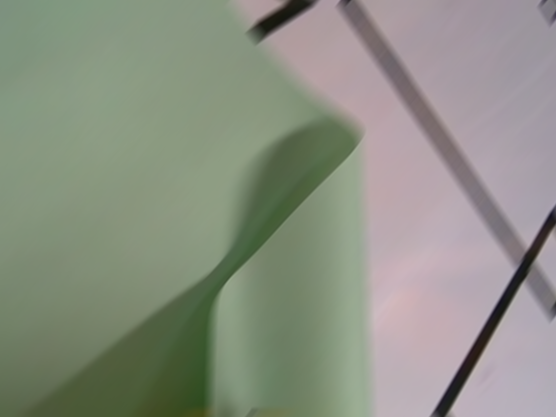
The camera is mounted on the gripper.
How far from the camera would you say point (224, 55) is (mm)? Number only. 121
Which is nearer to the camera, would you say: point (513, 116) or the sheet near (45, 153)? sheet near (45, 153)
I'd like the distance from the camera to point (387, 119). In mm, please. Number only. 146
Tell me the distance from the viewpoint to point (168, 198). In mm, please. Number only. 103
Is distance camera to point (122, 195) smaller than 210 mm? Yes
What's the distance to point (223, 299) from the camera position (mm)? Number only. 103
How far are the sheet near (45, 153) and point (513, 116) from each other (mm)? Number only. 151
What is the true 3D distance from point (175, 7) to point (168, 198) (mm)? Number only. 45
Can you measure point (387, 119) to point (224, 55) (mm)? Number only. 50
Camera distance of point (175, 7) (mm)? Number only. 117
